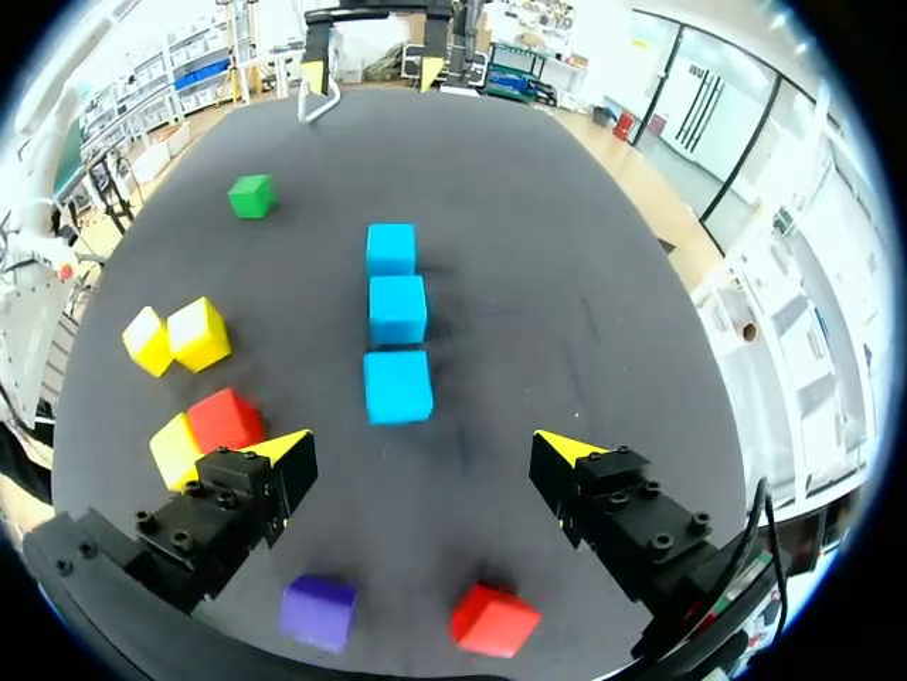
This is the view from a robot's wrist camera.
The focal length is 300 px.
Question: Which way would a fan aimed from the blue cube @ 398,382 at the red cube @ 224,419 push the air, left or right as seen by the camera?
Answer: Left

Question: After rotating the image 360 degrees, is the blue cube @ 398,382 on the left or right of the green cube @ 252,197?
Answer: Right

Question: Is `depth(the blue cube @ 398,382) - depth(the green cube @ 252,197)` negative or positive?
Answer: Negative

